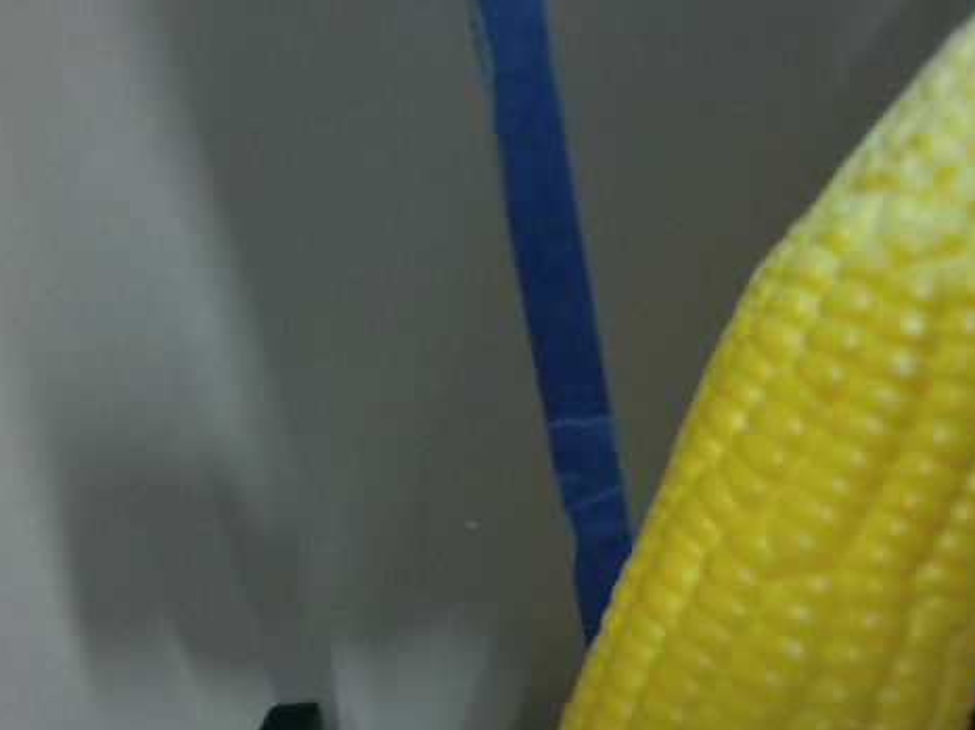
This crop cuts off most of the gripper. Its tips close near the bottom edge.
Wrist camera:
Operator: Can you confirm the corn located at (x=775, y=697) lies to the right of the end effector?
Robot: yes
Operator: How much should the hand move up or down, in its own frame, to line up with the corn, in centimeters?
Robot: 2.3 centimeters up
